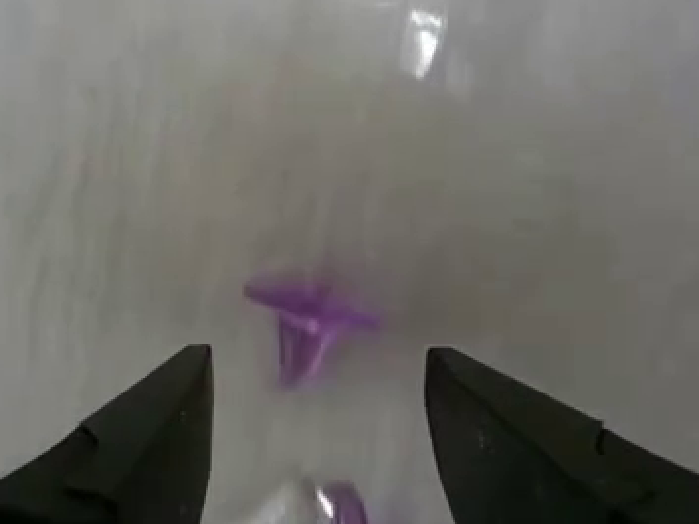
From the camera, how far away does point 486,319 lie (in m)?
0.120

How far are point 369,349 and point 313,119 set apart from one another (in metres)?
0.042

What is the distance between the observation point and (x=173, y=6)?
4.18 inches

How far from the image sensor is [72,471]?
0.060 meters

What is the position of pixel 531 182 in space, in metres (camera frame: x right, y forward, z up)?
(0.031, 0.116, 0.014)

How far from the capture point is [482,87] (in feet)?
0.370

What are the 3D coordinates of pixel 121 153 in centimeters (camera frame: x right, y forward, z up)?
(-4.1, 11.0, 1.9)

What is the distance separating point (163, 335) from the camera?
11.6cm

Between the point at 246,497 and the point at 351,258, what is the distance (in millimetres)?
51

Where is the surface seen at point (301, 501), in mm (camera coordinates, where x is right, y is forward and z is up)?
(-9, 123, -46)

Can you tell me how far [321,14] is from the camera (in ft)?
0.356

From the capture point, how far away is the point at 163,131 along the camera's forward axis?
0.110 meters

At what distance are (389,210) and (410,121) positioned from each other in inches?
0.62

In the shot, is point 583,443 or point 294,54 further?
point 294,54

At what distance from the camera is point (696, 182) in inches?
4.66

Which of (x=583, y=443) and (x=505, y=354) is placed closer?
(x=583, y=443)

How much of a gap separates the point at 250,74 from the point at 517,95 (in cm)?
4.6

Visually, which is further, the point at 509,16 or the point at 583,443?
the point at 509,16

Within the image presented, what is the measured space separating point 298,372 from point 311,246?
2.4 cm

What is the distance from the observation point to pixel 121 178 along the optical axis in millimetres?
110
